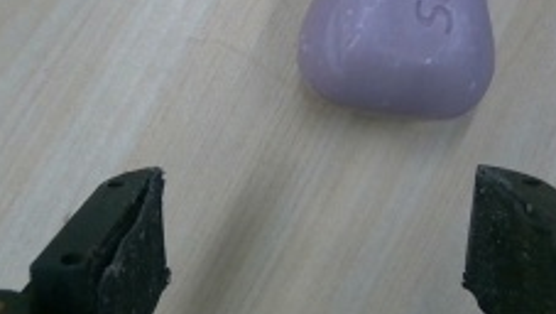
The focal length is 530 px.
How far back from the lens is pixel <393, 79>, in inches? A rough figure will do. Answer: 5 inches
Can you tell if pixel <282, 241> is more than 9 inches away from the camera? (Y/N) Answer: N
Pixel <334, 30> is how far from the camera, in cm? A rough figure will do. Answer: 13 centimetres
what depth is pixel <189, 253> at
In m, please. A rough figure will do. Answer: 0.15 metres
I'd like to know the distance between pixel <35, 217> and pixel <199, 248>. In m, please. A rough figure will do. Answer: 0.05 metres
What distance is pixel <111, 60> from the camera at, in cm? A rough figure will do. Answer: 15 centimetres
